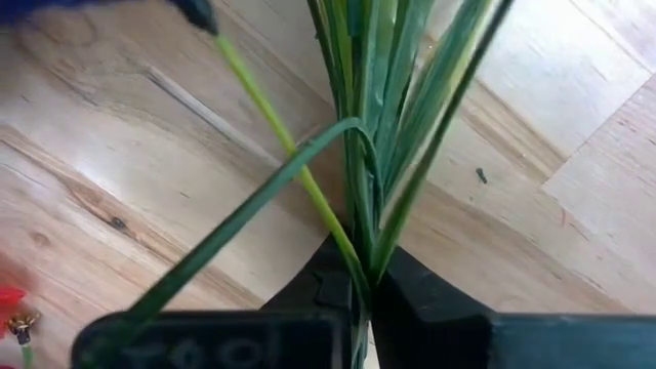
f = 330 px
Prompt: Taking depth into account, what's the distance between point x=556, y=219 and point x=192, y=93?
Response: approx 11.8 centimetres

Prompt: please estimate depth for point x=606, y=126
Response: It's roughly 9.4 centimetres from the lens.

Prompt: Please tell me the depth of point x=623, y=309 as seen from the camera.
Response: Estimated at 10.9 centimetres.

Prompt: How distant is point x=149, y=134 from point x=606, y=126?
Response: 13.6 centimetres or so.

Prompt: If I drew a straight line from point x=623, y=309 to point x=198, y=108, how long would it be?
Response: Straight line: 15.2 centimetres.

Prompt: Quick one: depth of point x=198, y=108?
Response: 9.9 centimetres.

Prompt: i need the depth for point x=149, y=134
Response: Point x=149, y=134 sits about 10.2 centimetres away.

